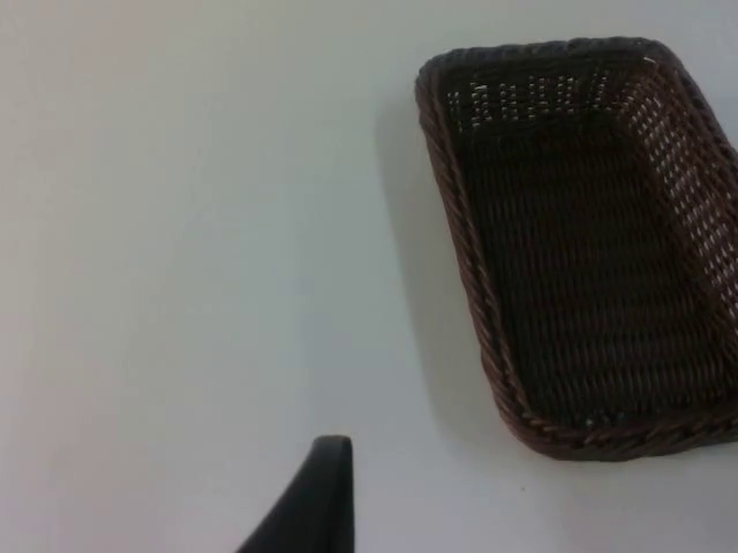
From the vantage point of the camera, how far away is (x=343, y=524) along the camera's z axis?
0.132 m

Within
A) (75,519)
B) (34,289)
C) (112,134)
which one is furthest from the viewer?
(112,134)

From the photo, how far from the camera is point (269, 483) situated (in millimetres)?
393

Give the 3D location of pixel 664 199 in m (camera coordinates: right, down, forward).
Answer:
(0.205, -0.063, 0.502)

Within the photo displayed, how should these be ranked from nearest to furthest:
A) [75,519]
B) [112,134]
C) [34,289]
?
1. [75,519]
2. [34,289]
3. [112,134]

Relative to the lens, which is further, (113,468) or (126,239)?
(126,239)

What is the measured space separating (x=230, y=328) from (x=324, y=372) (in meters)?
0.067

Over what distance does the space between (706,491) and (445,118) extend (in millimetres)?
274

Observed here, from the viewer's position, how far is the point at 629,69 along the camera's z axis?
1.676 ft

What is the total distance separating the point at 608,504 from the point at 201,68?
0.435 meters

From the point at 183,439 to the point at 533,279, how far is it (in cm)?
24.2

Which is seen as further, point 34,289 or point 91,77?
point 91,77

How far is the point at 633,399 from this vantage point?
42.6cm

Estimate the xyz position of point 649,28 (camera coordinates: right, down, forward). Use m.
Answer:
(0.240, -0.227, 0.621)

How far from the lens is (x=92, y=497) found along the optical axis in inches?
15.14

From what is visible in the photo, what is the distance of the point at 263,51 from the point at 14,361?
311 millimetres

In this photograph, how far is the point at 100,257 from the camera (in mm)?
467

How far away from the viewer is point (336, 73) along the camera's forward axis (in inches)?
22.56

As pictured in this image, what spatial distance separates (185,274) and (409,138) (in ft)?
0.651

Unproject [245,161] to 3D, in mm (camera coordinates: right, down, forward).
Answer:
(-94, -93, 518)

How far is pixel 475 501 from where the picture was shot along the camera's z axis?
0.392 metres

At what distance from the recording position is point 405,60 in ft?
1.916

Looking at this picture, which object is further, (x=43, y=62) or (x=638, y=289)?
(x=43, y=62)
